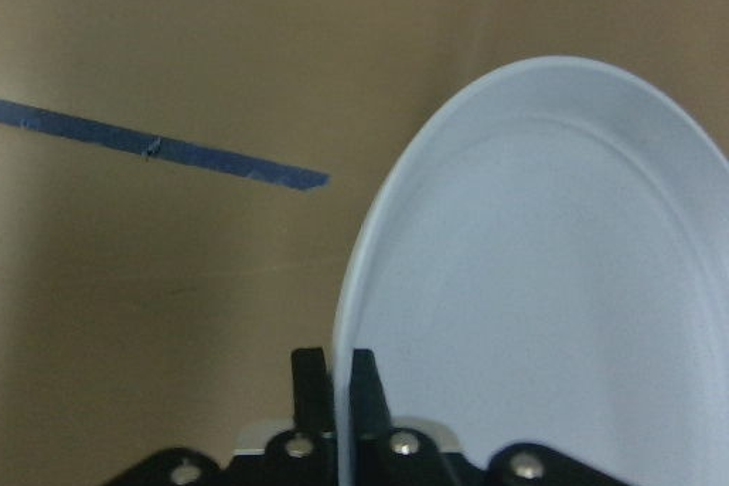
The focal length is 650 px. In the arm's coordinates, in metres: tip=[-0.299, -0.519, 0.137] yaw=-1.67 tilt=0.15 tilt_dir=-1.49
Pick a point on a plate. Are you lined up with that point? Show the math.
Plate: pixel (535, 291)
Where the gripper would land: (263, 259)
Offset right in the picture ≈ 0.069 m
Offset up in the picture ≈ 0.013 m, after correcting for the viewing angle (in raw pixels, the point is below the landing spot)
Picture right, in the arm's axes = (cos(yaw), sin(yaw)) = (cos(-1.67), sin(-1.67)) = (-0.099, -0.995)
Picture up, in the arm's axes = (-sin(yaw), cos(yaw)) = (0.995, -0.099)
Move = offset right × picture right + offset up × picture up = 0.069 × (-0.099, -0.995) + 0.013 × (0.995, -0.099) = (0.006, -0.070) m
Goal = tip + move = (-0.299, -0.519) + (0.006, -0.070) = (-0.293, -0.589) m
Length of the move = √(0.006² + (-0.070)²) = 0.070 m
Lined up (within 0.02 m)? 0.070 ≥ 0.02, so no
